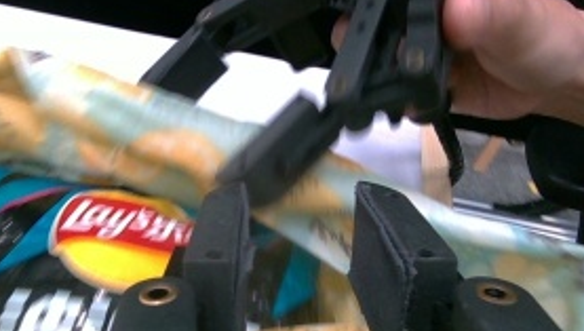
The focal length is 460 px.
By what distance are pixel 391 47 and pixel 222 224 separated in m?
0.099

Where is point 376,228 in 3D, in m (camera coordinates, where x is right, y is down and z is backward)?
(0.017, 0.013, -0.092)

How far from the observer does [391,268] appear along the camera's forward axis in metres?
0.083

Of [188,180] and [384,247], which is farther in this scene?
[188,180]

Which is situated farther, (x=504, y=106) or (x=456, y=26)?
(x=504, y=106)

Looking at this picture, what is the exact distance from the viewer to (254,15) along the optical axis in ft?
0.631

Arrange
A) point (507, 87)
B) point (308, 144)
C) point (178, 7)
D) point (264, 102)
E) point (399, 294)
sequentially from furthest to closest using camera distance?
point (178, 7) > point (264, 102) > point (507, 87) > point (308, 144) > point (399, 294)

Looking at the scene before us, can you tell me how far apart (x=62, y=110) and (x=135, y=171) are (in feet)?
0.112

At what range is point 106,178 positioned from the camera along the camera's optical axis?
0.164m

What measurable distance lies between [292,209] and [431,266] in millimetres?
93

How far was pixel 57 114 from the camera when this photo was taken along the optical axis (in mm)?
160

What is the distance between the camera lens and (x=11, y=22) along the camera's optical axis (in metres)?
0.394

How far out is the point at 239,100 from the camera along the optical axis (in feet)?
1.197

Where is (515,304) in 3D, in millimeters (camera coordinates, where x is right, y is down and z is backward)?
(33, 21, -70)

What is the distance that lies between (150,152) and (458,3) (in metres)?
0.115

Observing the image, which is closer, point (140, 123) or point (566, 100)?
point (140, 123)

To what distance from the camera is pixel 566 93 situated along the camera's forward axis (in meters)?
0.225

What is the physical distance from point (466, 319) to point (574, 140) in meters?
0.321

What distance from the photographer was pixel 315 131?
14.0cm

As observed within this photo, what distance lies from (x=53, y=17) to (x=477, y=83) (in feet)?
1.229

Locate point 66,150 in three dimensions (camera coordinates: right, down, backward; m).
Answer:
(-0.083, -0.005, -0.162)

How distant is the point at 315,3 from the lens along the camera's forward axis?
192mm

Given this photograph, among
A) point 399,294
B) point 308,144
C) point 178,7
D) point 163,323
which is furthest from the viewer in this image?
point 178,7
